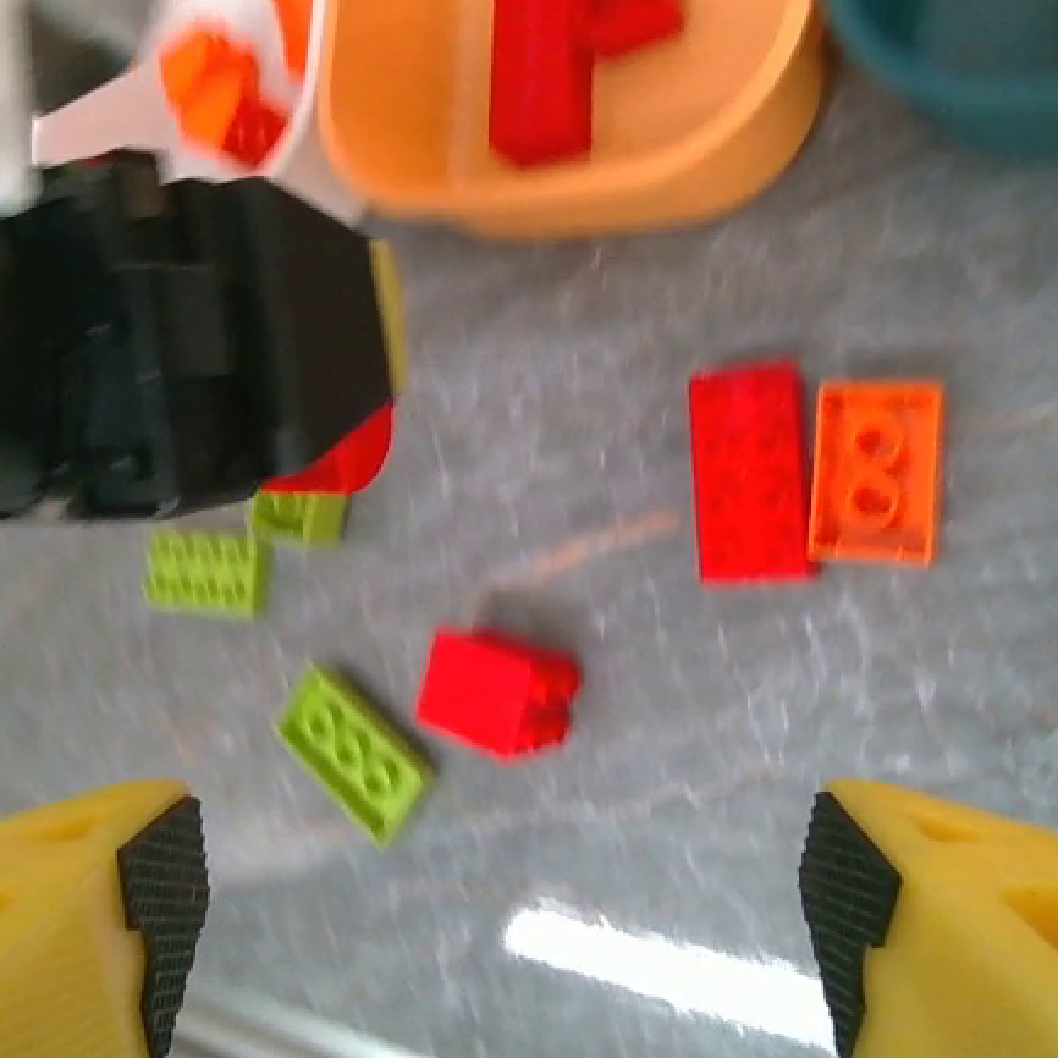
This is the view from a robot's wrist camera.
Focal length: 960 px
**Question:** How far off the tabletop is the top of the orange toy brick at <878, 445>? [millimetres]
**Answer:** 23 mm

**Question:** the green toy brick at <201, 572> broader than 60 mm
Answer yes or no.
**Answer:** no

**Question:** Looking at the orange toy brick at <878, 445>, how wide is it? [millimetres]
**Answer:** 32 mm

